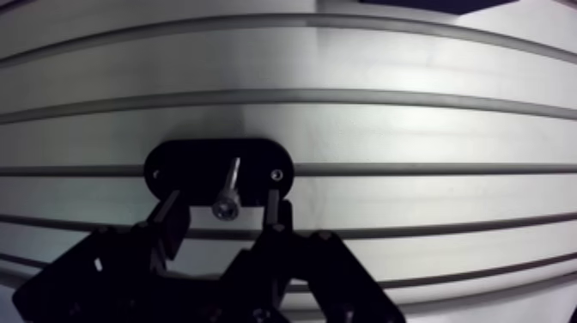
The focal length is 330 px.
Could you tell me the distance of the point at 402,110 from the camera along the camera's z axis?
0.211 m

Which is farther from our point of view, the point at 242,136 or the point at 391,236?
the point at 391,236

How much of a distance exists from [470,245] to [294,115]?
18.2 cm

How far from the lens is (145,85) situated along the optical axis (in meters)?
0.207

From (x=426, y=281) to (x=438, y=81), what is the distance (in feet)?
0.547

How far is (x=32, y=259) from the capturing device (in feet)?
0.844

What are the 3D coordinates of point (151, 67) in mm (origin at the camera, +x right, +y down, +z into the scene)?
(-91, -70, 203)

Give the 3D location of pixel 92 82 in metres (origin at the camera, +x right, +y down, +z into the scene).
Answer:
(-0.142, -0.064, 0.206)

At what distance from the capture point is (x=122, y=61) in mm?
202

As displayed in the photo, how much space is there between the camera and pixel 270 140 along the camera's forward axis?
0.214 meters

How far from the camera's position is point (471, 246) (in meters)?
0.242

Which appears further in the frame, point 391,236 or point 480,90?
point 391,236

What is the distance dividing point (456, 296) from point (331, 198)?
0.162m

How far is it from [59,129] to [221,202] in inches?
6.34

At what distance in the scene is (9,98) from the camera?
207 millimetres

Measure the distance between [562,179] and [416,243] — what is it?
161mm

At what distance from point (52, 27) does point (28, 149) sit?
10.7cm

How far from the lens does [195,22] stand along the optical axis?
0.199 m

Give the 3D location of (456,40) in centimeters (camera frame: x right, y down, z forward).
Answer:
(11.9, -9.0, 19.4)

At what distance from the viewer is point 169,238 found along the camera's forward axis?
0.139 metres
